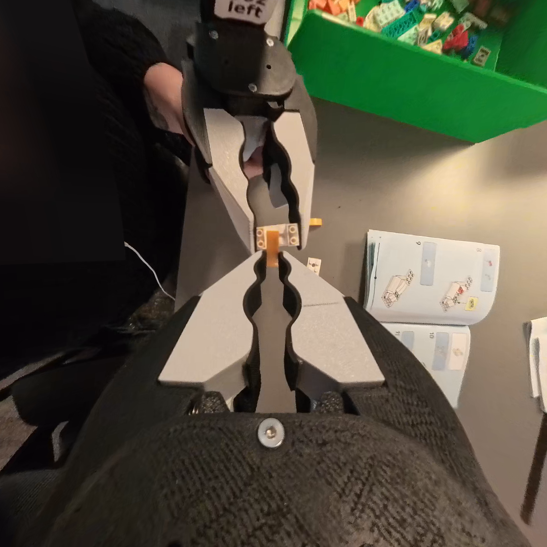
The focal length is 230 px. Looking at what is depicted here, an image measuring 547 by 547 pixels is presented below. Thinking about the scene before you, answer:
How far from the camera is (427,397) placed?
6.0 centimetres

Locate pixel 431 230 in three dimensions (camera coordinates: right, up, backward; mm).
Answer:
(217, 59, -315)

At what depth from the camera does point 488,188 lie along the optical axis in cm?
32.0

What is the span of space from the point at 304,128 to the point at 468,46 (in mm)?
307

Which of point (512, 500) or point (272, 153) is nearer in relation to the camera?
point (272, 153)

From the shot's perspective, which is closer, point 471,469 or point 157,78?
point 471,469

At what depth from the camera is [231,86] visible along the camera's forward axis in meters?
0.15

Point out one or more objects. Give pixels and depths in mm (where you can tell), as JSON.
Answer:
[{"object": "orange tile", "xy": [272, 248]}, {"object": "grey table", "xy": [385, 183], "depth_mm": 301}, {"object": "loose white plate", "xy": [314, 264]}, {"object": "open pale blue instruction booklet", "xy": [429, 284], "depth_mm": 294}]

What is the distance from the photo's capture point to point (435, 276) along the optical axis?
0.964 feet

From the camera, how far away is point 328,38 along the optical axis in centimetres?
19.5

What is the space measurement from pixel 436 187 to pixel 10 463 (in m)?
0.93

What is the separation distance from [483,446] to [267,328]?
1.294 ft

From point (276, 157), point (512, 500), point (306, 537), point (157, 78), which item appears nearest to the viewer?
point (306, 537)

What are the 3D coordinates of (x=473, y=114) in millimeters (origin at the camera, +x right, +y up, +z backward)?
(221, 176, -254)

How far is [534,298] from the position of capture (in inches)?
13.61

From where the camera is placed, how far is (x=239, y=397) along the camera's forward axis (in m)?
0.30

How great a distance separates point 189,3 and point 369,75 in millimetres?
1235

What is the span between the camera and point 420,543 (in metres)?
0.04
